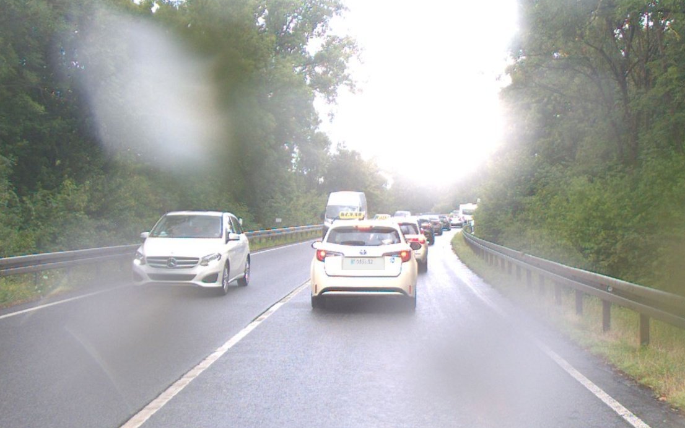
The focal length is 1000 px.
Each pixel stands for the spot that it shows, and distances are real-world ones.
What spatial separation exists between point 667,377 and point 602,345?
7.14 ft

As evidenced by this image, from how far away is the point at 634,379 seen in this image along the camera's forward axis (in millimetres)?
9509

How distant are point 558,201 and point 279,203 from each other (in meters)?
43.1

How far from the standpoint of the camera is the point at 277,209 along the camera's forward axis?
228 feet

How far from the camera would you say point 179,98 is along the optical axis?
4654 centimetres

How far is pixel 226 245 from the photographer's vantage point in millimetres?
20351

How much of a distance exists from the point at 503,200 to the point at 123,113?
17.3 metres

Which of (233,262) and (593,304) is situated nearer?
(593,304)

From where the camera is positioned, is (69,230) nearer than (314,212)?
Yes

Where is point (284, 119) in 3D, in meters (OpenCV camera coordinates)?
(-3.42, -5.33, 59.45)

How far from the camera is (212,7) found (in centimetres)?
7746

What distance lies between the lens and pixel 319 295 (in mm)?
15959

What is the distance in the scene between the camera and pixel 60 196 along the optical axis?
29863 mm

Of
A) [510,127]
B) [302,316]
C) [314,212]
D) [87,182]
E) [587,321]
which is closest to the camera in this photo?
[587,321]

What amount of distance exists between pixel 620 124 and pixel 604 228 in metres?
12.4

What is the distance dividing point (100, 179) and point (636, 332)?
2321cm

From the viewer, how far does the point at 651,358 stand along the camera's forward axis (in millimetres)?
10181

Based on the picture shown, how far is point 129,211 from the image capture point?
124 feet

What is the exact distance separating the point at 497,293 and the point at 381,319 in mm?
5619

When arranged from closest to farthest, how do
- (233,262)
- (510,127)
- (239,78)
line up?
(233,262)
(510,127)
(239,78)

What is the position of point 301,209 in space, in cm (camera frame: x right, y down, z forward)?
(-307, -33, 7591)

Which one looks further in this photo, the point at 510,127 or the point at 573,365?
the point at 510,127

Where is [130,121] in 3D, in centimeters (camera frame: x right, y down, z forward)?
(-685, -286, 3284)
